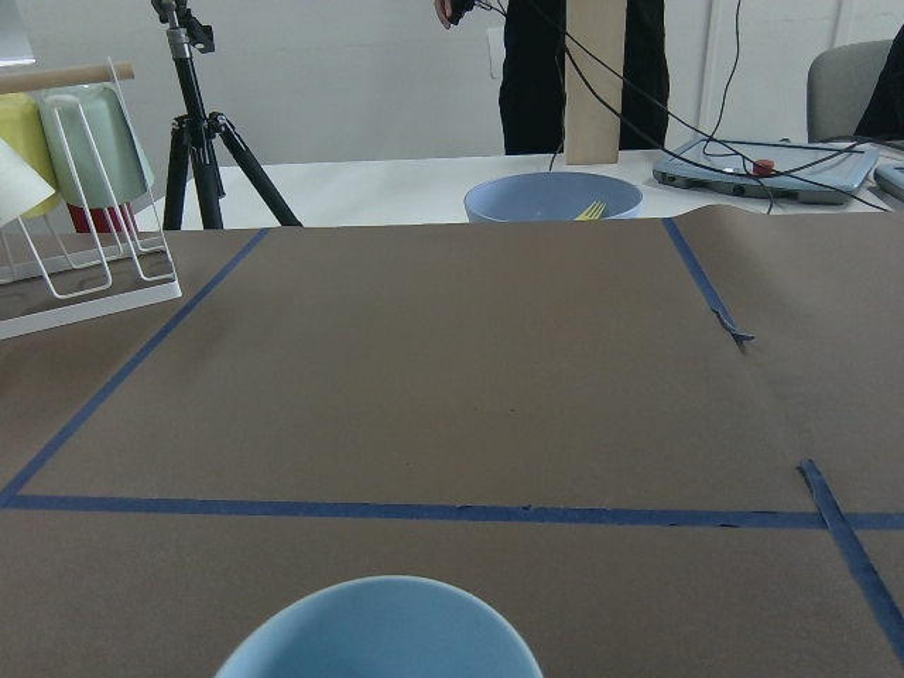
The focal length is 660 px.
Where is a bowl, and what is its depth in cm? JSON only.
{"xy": [541, 197], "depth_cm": 80.2}
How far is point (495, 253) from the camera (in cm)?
58.1
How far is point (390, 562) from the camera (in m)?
0.284
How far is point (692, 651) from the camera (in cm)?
23.9
